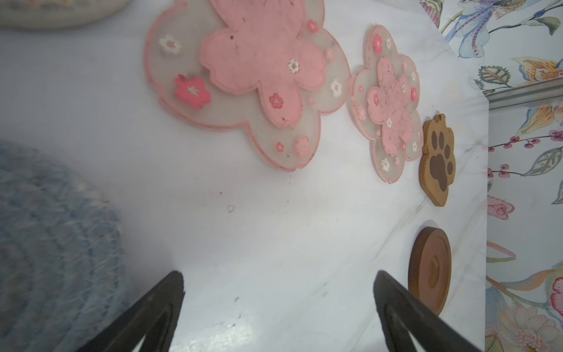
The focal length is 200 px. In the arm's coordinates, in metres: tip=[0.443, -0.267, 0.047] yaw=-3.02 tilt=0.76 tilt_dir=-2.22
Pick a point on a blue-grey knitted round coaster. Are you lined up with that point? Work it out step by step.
Blue-grey knitted round coaster: pixel (63, 280)
Spot straight below the gripper: (244, 260)
Offset right in the picture ≈ -0.080 m
Offset up in the picture ≈ 0.009 m (measured in the arm's xy plane; from this camera angle, the point appears below the landing spot)
Picture right, in the arm's axes = (cos(yaw), sin(yaw)) = (cos(-3.02), sin(-3.02)) = (-0.993, -0.121)
Picture up, in the arm's axes = (-sin(yaw), cos(yaw)) = (0.121, -0.993)
Move = offset right · picture right + offset up · picture up = -0.080 · (-0.993, -0.121) + 0.009 · (0.121, -0.993) = (0.081, 0.001) m
Target = tip + move = (0.443, -0.267) + (0.081, 0.001) = (0.524, -0.266) m
Length of the move = √(0.081² + 0.001²) = 0.081 m
Lined up (within 0.02 m)? 0.081 ≥ 0.02, so no
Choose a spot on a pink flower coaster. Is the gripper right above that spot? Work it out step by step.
Pink flower coaster: pixel (386, 86)
Spot straight below the gripper: (244, 260)
Offset right in the picture ≈ 0.165 m
Offset up in the picture ≈ 0.143 m
Picture right, in the arm's axes = (cos(yaw), sin(yaw)) = (cos(-3.02), sin(-3.02)) = (-0.993, -0.121)
Picture up, in the arm's axes = (-sin(yaw), cos(yaw)) = (0.121, -0.993)
Move = offset right · picture right + offset up · picture up = 0.165 · (-0.993, -0.121) + 0.143 · (0.121, -0.993) = (-0.147, -0.162) m
Target = tip + move = (0.443, -0.267) + (-0.147, -0.162) = (0.296, -0.429) m
Length of the move = √((-0.147)² + (-0.162)²) = 0.219 m
Lined up (within 0.02 m)? 0.219 ≥ 0.02, so no
